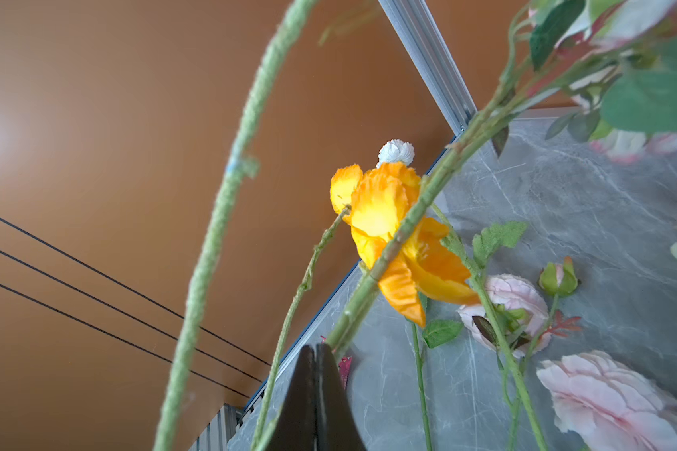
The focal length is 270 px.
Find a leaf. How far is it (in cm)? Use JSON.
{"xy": [442, 330], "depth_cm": 30.5}
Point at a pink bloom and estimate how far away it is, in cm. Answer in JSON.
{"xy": [610, 405], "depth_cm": 18.3}
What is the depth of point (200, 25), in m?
0.372
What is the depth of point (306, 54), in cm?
43.5
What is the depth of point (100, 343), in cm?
41.6
